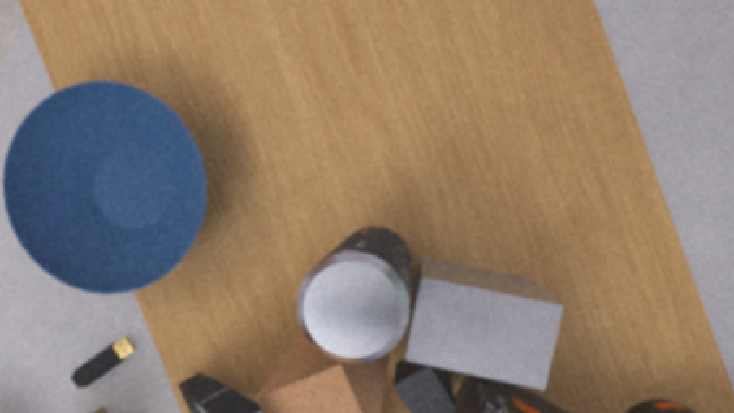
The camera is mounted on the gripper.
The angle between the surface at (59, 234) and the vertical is 47 degrees.
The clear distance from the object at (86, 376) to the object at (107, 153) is 2.1 inches.
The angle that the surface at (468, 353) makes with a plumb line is 90 degrees.
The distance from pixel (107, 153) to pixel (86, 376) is 6.5 inches.
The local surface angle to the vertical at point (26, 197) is 41 degrees.
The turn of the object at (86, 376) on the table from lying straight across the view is 35 degrees.
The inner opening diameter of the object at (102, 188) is 5.4 inches.
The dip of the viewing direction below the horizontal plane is 84 degrees.
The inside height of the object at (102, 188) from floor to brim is 1.4 inches.
